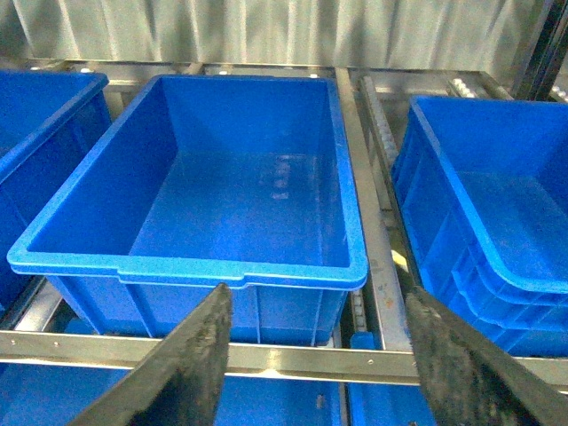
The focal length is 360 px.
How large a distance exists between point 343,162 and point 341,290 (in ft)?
0.677

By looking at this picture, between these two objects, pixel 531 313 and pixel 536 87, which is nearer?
pixel 531 313

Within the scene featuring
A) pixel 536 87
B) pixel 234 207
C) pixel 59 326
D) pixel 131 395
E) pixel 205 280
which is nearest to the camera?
pixel 131 395

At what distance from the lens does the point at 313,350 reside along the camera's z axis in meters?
0.385

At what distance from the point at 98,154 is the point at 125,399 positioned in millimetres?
460

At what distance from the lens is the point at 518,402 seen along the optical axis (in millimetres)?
61

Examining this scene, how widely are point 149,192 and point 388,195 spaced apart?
0.426 m

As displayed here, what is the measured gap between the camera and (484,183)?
73.0 cm

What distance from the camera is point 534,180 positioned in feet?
2.435

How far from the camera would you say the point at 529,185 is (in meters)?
0.724

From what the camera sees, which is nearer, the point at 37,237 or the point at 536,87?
the point at 37,237

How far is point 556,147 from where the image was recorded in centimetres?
70.9

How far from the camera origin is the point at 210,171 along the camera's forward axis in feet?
2.362

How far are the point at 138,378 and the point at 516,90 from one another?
116.6 cm

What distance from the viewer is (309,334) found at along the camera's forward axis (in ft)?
1.412

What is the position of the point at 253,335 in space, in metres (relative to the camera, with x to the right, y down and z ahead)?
(-0.036, 0.140, 0.420)

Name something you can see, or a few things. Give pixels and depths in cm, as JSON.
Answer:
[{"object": "box", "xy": [240, 213], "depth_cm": 62.8}]

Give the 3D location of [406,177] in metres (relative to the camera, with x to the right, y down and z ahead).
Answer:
(0.216, -0.070, 0.619)
